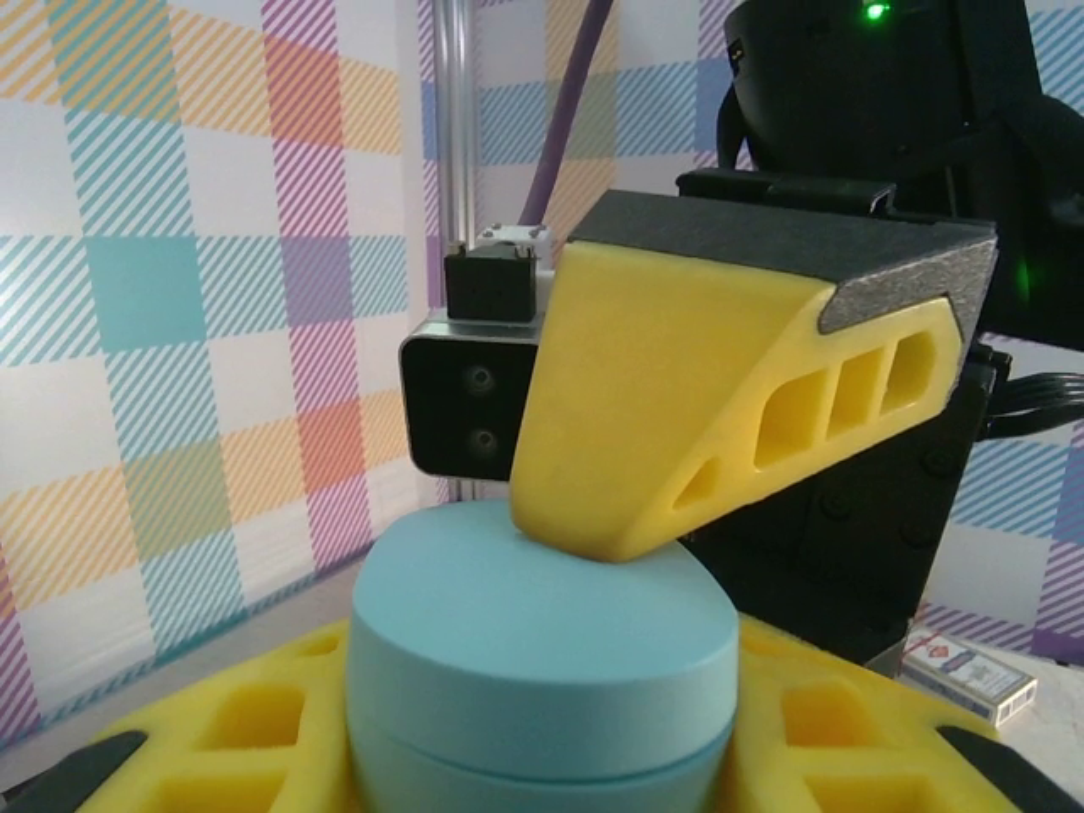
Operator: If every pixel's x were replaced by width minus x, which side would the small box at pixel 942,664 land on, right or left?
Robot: left
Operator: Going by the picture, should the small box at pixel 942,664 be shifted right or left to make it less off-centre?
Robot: left
